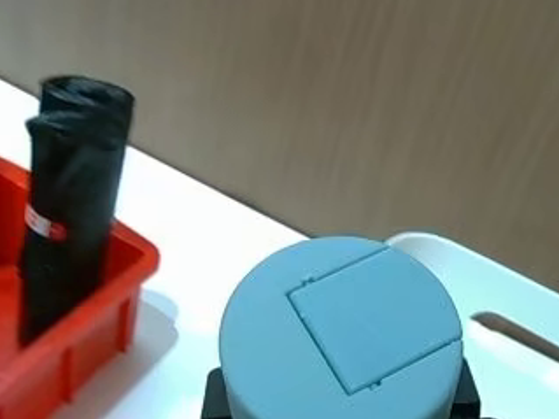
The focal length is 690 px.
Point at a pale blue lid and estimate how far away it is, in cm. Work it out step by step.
Pixel: (339, 328)
Opposite edges: (221, 363), (461, 363)
Apparent size = 461 - 221 = 240 px
Actual size: about 4.4 cm
Distance = focal length * actual size / apparent size = 690 * 4.4 / 240 = 12.7 cm
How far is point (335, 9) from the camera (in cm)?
46.8
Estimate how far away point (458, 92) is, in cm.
45.4
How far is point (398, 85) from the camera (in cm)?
47.0
